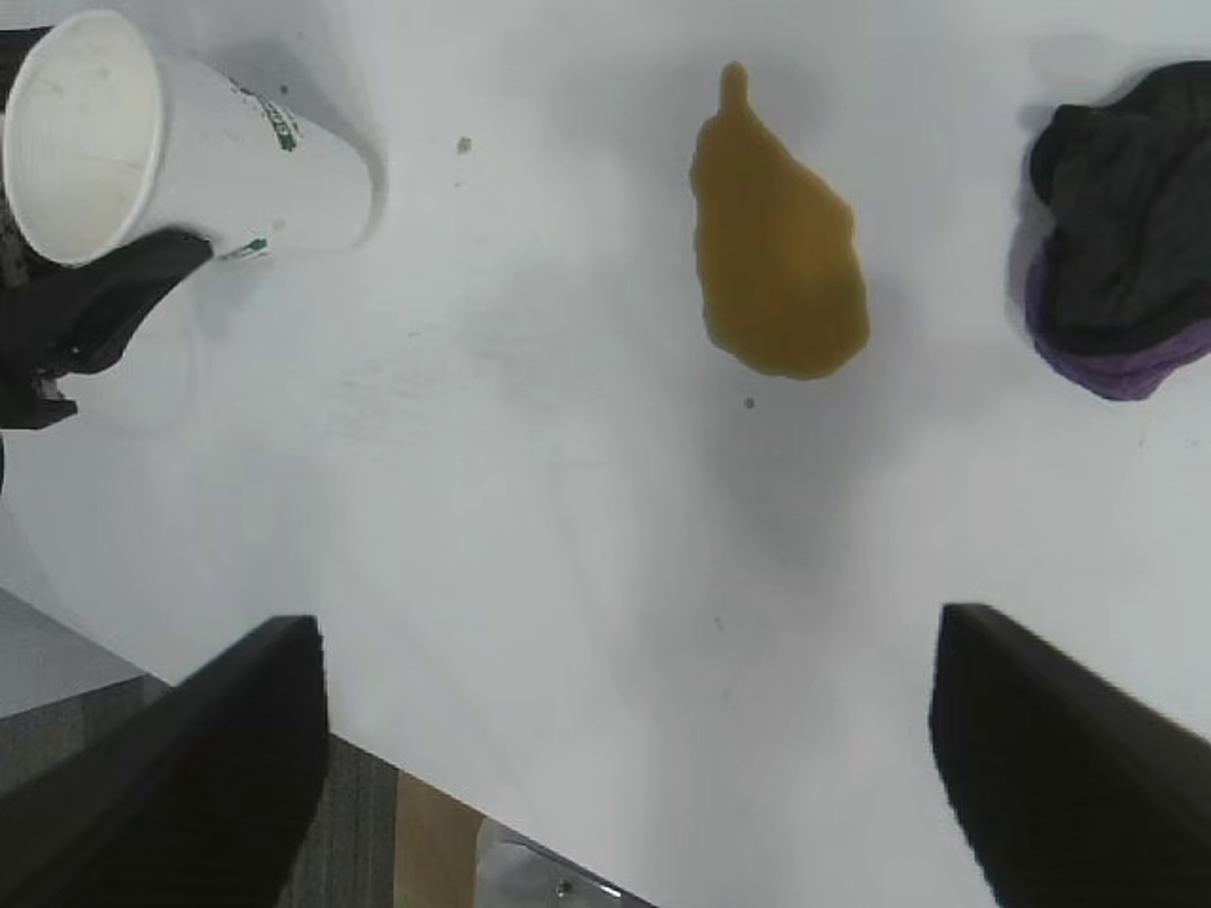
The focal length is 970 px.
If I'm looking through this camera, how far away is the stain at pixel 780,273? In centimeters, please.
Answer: About 34 cm from the camera.
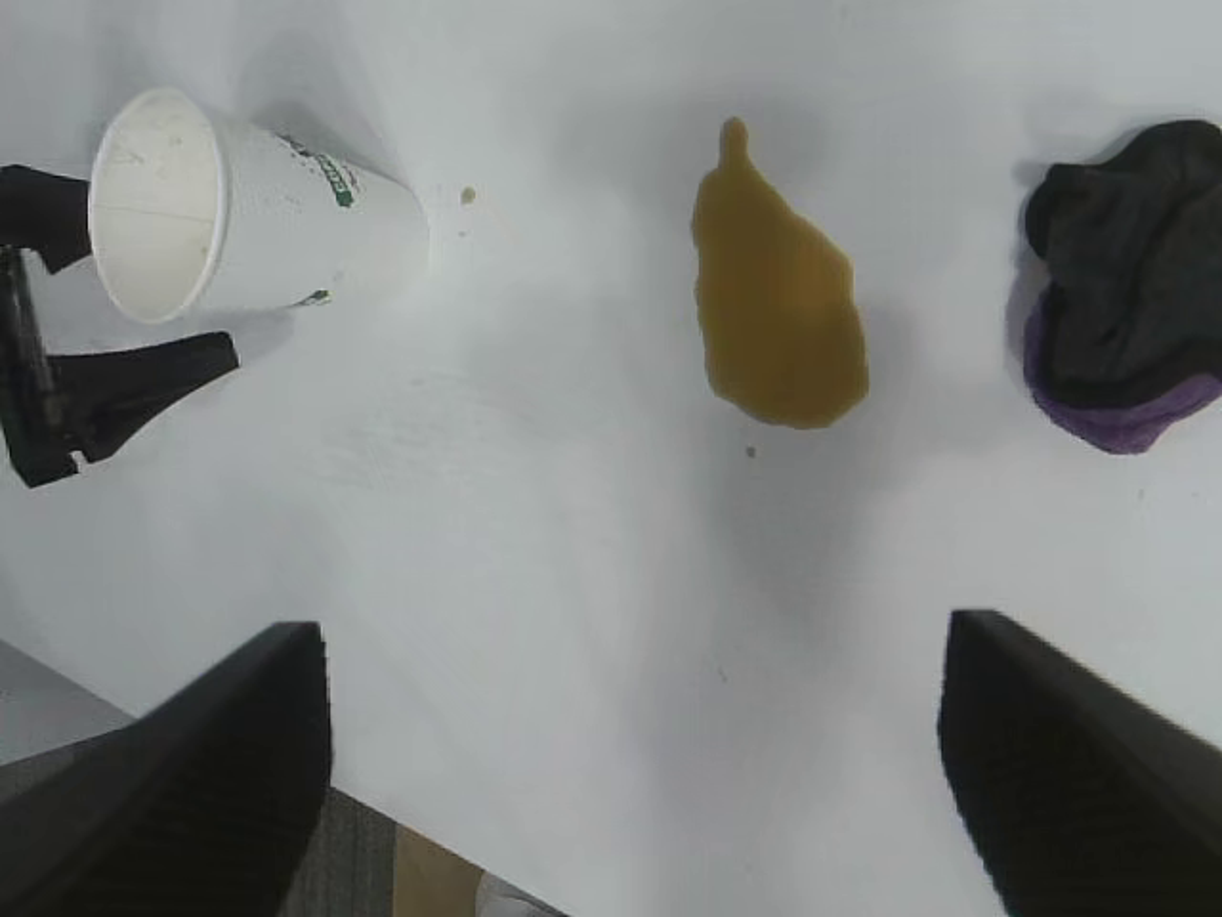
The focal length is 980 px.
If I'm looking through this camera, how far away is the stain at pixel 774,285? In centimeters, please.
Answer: About 35 cm from the camera.
